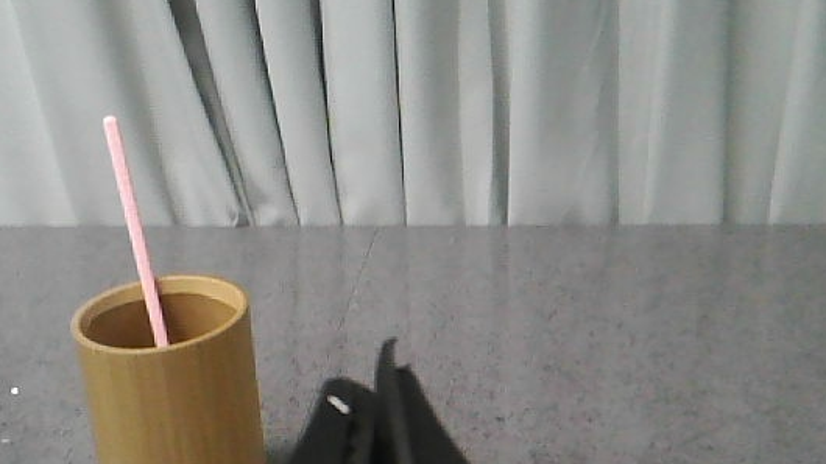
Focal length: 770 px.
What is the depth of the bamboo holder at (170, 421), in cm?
35.0
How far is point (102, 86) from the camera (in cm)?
83.0
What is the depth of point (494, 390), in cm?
51.9
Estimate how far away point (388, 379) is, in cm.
11.7
